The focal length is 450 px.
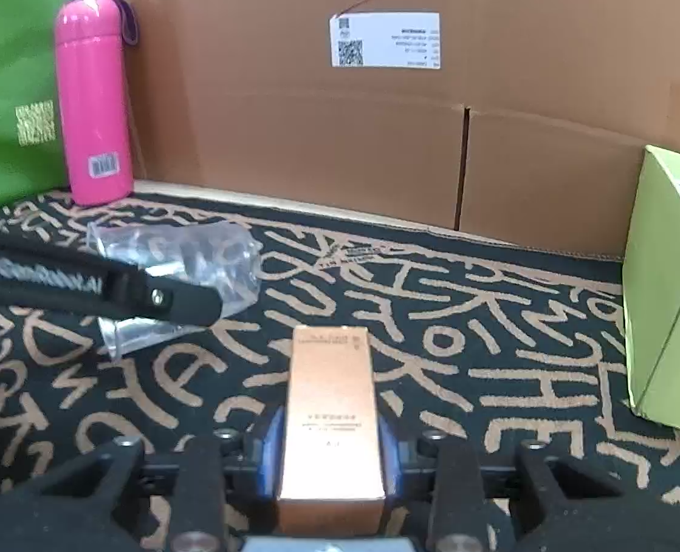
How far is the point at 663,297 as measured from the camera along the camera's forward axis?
0.16 metres

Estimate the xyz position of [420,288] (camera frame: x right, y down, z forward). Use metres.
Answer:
(0.047, 0.007, 0.258)

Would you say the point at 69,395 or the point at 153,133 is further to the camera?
the point at 153,133

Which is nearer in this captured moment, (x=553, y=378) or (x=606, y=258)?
(x=553, y=378)

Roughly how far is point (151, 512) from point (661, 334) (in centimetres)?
21.1

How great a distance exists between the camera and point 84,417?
0.17 meters

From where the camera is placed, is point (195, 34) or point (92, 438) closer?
point (92, 438)

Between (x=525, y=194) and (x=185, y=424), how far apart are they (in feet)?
0.87

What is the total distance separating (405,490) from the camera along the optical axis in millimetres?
91

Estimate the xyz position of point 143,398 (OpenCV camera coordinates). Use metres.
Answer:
(-0.086, 0.053, 0.179)

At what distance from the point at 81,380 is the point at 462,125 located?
0.28 m

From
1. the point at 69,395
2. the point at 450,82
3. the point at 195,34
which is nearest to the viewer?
the point at 69,395

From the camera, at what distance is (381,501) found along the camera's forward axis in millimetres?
91

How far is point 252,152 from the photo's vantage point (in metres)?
0.38

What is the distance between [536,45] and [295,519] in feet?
0.96

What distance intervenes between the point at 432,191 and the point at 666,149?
0.18m

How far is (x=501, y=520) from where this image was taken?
12.3 centimetres

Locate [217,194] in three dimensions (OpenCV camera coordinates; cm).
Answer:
(-11.1, -7.5, 39.8)

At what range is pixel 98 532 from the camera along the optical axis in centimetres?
5.0

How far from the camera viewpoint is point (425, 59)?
0.28 metres

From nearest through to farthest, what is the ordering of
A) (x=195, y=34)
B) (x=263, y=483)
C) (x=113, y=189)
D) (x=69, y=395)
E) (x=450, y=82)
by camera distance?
(x=263, y=483), (x=69, y=395), (x=450, y=82), (x=195, y=34), (x=113, y=189)

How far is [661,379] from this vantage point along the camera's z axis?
0.478ft

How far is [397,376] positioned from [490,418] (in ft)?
0.15
